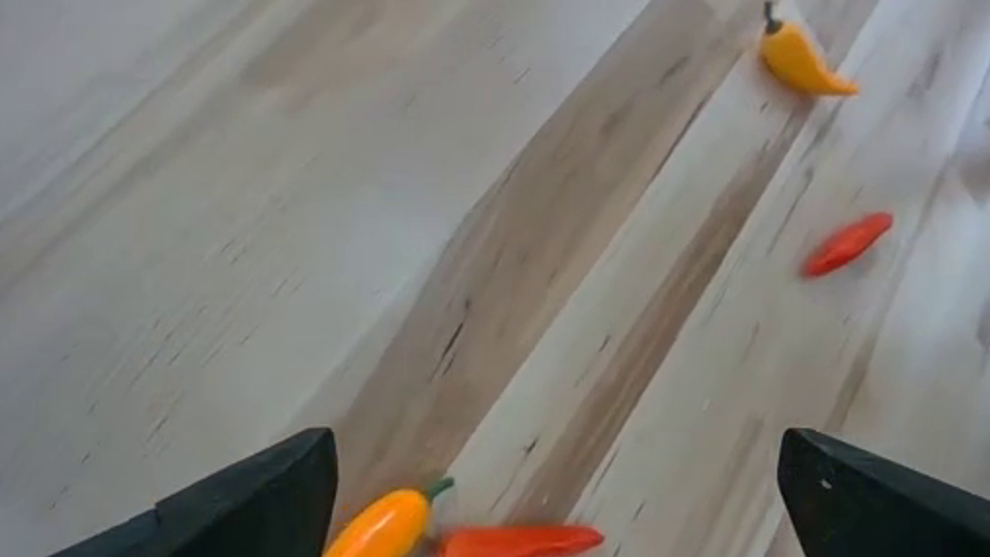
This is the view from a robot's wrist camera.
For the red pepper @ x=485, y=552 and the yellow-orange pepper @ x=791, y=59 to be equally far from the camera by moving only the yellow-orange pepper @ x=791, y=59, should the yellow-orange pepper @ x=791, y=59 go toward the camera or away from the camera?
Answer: toward the camera
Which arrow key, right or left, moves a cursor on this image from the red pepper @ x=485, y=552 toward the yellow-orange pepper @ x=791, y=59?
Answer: right
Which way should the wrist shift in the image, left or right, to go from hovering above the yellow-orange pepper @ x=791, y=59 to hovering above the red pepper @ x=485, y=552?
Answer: left
